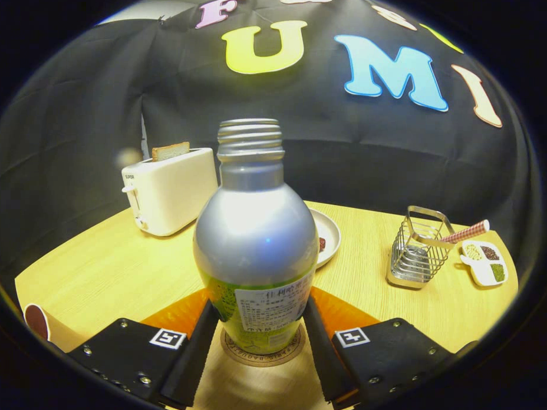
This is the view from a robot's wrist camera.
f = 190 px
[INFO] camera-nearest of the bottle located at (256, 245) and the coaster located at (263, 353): the bottle
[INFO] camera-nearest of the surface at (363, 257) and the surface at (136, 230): the surface at (363, 257)
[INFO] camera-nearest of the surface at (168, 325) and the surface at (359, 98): the surface at (168, 325)
